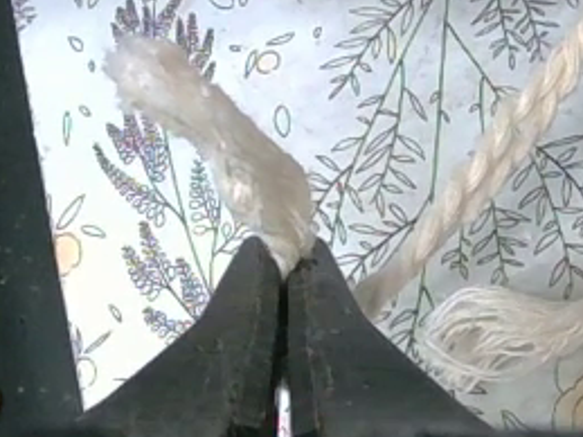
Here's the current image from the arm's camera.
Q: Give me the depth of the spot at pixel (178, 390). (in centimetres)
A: 8.8 cm
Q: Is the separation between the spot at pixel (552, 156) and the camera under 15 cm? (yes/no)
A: No
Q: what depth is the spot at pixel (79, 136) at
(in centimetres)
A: 24.2 cm
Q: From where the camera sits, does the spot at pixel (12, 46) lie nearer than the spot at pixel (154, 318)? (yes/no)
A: No
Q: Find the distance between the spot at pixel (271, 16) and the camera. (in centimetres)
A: 23.8 cm
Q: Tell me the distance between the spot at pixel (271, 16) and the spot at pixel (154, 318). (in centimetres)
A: 7.8 cm
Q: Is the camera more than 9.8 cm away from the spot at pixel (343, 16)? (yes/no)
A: Yes
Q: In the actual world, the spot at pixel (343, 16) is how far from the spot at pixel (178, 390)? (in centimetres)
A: 16.0 cm
